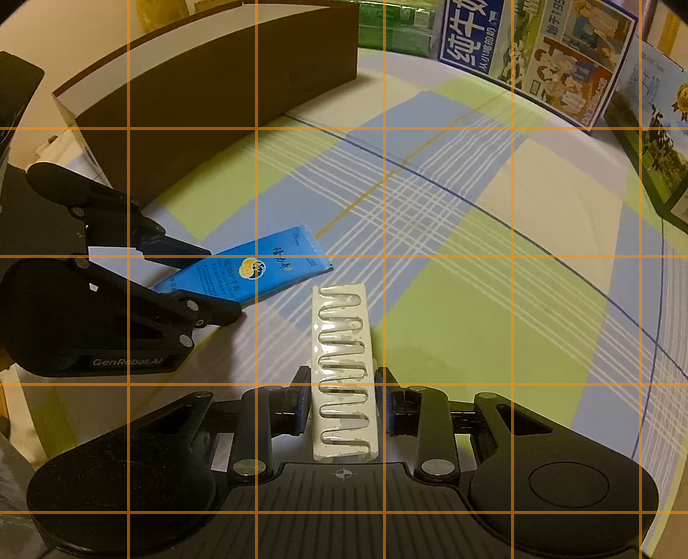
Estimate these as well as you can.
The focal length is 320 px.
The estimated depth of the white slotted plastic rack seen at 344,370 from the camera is 12.5 cm.
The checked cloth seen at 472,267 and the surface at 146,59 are 50.3 cm apart.
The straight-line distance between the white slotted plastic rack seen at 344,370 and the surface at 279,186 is 19.0 cm.
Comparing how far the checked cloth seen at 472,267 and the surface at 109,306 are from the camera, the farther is the checked cloth seen at 472,267.
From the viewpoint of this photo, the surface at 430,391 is 9.6 cm away.
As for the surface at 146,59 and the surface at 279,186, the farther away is the surface at 146,59.
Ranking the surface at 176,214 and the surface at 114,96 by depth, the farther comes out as the surface at 176,214.
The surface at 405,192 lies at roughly 25.6 cm from the camera.
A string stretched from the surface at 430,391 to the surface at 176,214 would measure 24.8 cm.
